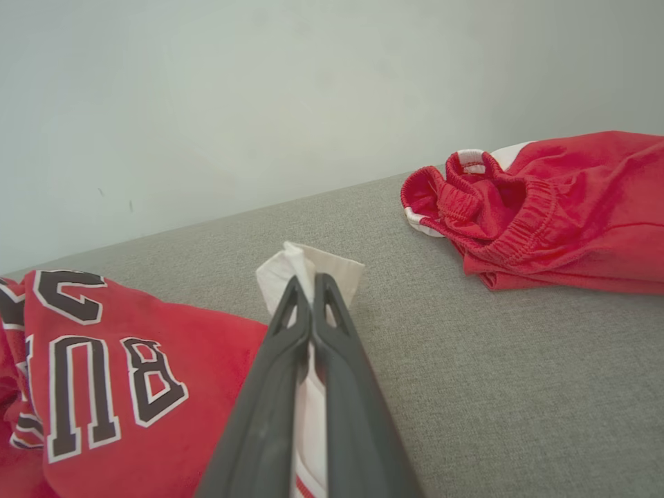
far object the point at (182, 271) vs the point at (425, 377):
The point at (182, 271)
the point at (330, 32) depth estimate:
438 millimetres
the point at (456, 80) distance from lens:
467 millimetres
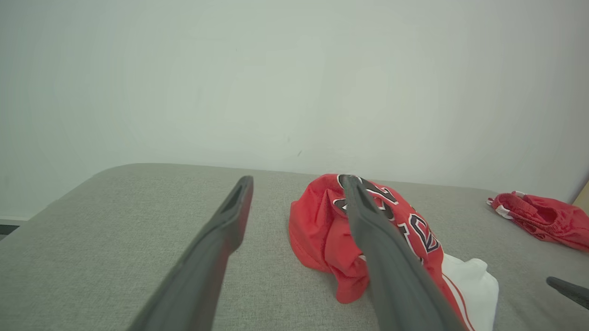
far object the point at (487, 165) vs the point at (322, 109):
The point at (487, 165)
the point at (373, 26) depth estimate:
530 millimetres
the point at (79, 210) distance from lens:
299 millimetres
